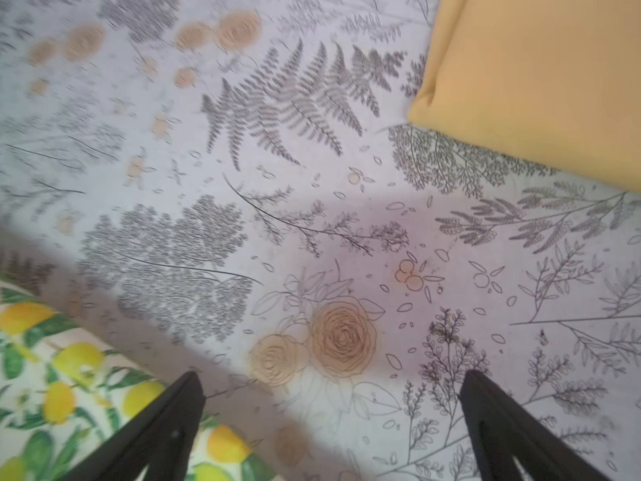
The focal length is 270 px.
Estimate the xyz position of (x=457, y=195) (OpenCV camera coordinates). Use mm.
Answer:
(86, -26, 165)

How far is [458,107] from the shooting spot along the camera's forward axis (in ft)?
0.479

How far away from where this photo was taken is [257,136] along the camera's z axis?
19.9cm

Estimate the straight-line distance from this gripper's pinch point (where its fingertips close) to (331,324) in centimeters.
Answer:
6.4

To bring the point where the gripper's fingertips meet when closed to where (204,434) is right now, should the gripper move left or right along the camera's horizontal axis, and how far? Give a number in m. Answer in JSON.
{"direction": "left", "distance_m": 0.062}

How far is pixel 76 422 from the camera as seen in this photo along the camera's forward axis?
0.166 meters

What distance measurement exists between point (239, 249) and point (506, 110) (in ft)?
0.574

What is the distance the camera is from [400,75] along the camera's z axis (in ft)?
0.630

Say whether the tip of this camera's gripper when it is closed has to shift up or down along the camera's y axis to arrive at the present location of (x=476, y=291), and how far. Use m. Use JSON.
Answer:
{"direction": "up", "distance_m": 0.022}

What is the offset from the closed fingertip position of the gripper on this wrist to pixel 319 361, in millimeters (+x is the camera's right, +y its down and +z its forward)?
(-5, 16, 60)

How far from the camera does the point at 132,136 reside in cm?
21.7

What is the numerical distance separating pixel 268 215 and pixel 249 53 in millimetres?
133

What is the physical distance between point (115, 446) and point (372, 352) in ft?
0.383

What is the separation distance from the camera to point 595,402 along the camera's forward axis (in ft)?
0.427

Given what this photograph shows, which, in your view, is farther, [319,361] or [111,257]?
[111,257]

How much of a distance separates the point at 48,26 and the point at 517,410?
0.434 metres

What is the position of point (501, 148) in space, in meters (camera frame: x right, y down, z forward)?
(0.107, -0.050, 0.152)

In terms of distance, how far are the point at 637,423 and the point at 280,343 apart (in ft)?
0.601

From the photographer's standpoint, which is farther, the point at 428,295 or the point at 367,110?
the point at 367,110

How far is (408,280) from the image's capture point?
0.520ft

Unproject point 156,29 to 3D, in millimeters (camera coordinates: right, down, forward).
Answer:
(-144, -174, 241)

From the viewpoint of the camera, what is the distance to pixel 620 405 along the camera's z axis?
0.421ft

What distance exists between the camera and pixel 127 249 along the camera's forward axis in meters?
0.194

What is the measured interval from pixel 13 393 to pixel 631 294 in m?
0.365
